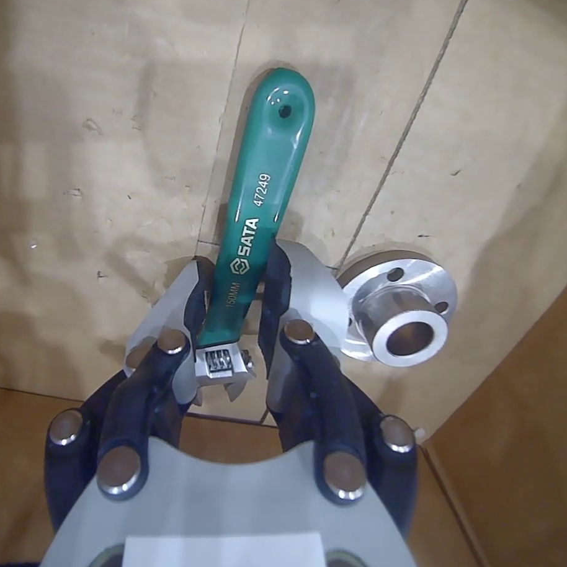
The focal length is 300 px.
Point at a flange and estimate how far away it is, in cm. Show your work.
Position in the image: (401, 296)
Edge pixels: (395, 250), (402, 367)
Span in the image = √((402 - 395)² + (367 - 250)²) = 117 px
Actual span ≈ 4.9 cm
Distance = focal length × actual span / span in the image = 300 × 4.9 / 117 = 12.6 cm
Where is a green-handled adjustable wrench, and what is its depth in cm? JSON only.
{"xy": [279, 121], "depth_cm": 9.0}
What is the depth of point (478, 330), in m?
0.14
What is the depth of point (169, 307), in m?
0.10
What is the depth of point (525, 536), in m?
0.12
